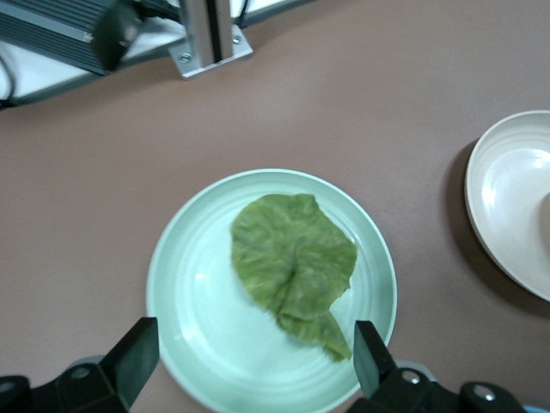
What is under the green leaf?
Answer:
A mint-green plate is under the leaf.
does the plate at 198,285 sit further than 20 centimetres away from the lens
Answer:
yes
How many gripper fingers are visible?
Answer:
Two gripper fingers are visible.
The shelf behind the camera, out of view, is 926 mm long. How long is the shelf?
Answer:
926 mm
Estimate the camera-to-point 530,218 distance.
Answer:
approx. 32.5 centimetres
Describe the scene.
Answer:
A green lettuce-like leaf lies on a mint-coloured plate on a brownish surface. A pale dish is partly visible at the right edge, and metal framing with a black part sits at the top left. Two dark gripper fingers reach in from the bottom.
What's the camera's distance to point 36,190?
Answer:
approx. 30.1 centimetres
